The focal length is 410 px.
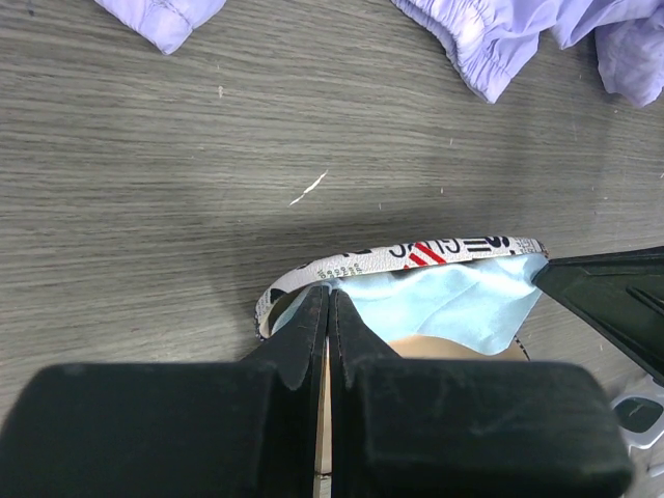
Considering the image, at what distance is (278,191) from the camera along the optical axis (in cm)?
18.2

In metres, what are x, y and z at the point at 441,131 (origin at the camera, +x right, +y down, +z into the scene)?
(0.059, -0.065, 0.220)

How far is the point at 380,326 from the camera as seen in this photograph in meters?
0.183

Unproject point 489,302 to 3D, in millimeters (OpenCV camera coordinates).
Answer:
(77, 25, 198)

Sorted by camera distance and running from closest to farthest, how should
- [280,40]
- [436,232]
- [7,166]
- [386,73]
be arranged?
[7,166] < [280,40] < [386,73] < [436,232]

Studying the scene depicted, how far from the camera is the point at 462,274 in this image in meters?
0.183

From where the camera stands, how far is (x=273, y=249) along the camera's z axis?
0.187 m

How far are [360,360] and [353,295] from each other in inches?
3.04

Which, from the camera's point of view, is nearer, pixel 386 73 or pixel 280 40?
pixel 280 40

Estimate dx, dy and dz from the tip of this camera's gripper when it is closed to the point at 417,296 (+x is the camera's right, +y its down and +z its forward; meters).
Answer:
(0.041, 0.004, 0.036)

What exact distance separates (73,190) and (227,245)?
60 mm

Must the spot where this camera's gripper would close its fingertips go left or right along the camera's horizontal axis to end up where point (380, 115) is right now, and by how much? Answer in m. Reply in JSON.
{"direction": "right", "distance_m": 0.026}

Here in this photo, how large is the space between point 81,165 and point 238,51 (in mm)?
74

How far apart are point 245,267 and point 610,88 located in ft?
0.894

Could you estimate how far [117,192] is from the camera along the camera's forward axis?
0.151m

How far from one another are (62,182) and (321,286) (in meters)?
0.099

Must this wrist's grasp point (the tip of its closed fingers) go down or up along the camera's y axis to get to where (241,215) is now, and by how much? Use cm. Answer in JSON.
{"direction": "up", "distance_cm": 3.2}

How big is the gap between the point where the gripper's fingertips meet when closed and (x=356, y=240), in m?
0.064

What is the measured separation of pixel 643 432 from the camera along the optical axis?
35.0 cm

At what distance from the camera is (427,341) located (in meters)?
0.212

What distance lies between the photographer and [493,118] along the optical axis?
0.237 m

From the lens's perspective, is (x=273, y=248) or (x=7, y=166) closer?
(x=7, y=166)

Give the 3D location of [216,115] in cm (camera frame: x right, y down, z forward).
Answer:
(-4.7, -5.4, 16.3)

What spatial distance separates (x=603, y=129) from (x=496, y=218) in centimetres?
12.1

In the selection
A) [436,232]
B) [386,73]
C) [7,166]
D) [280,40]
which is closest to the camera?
[7,166]

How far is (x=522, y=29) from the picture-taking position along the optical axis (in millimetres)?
199

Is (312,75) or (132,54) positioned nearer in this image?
(132,54)
